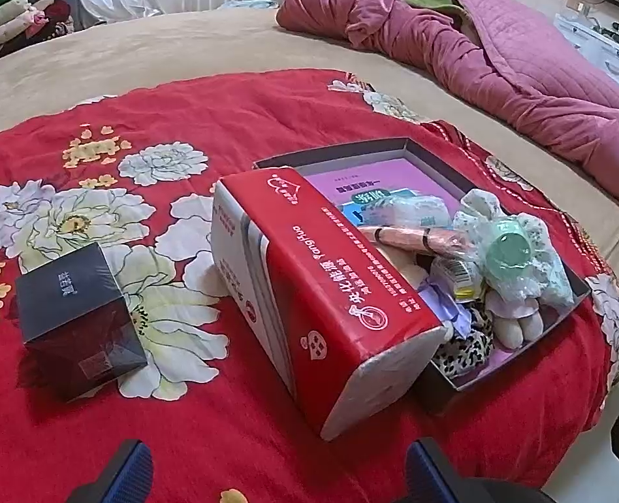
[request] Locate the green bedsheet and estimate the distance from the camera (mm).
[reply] I don't see the green bedsheet anywhere in the frame.
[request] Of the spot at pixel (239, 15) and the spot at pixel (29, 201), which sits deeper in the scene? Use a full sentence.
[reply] Between the spot at pixel (29, 201) and the spot at pixel (239, 15), the one that lies farther from the camera is the spot at pixel (239, 15).
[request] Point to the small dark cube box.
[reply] (76, 320)
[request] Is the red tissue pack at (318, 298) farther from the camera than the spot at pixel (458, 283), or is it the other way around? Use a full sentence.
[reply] Of the pair the red tissue pack at (318, 298) and the spot at pixel (458, 283), the one farther out is the spot at pixel (458, 283).
